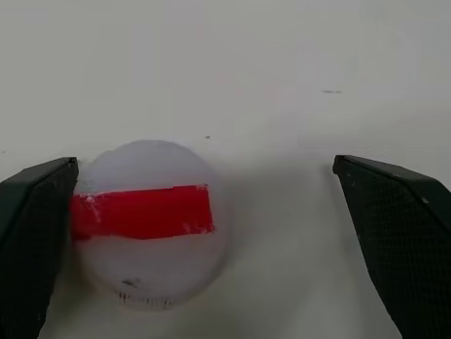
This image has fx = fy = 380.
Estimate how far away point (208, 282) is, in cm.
8.7
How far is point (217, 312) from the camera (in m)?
0.086
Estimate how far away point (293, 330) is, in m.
0.087
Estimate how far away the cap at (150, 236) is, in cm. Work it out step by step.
Physical size: about 3.9 cm
Opposite edges: (150, 140), (150, 308)
Apparent size = 308 - 140 = 168 px
Distance = focal length * physical size / apparent size = 380 * 3.9 / 168 = 8.8 cm
